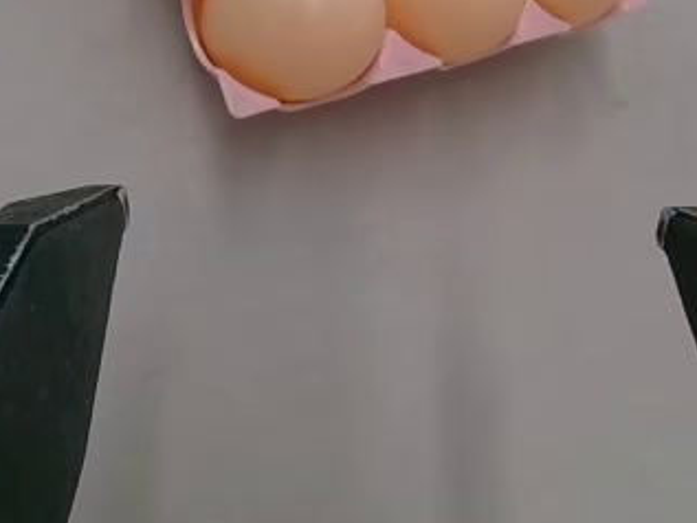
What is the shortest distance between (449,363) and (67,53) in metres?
0.122

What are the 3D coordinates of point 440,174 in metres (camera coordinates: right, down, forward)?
(0.025, -0.024, 0.237)

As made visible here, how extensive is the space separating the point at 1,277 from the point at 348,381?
146mm

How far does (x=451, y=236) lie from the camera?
0.232 metres

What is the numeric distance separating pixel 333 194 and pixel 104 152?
0.058 m

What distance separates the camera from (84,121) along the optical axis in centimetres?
20.5

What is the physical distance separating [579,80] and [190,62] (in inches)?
4.78

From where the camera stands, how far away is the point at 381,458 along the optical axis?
0.683ft

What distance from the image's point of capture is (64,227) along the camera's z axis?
82 millimetres

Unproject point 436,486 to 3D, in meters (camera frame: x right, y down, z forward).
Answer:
(0.021, 0.053, 0.212)

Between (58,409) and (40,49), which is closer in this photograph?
(58,409)

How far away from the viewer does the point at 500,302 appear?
0.231 m

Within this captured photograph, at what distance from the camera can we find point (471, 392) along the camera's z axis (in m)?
0.221

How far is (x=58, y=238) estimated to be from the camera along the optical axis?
0.262 ft

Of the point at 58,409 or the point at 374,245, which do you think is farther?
the point at 374,245

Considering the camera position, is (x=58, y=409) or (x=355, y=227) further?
(x=355, y=227)

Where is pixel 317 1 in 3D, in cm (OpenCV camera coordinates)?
(-0.7, -5.9, 19.2)

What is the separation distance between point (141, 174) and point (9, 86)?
3.7 centimetres

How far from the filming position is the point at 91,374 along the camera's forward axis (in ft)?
0.305

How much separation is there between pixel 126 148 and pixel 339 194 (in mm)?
55

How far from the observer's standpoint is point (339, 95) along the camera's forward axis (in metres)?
0.204
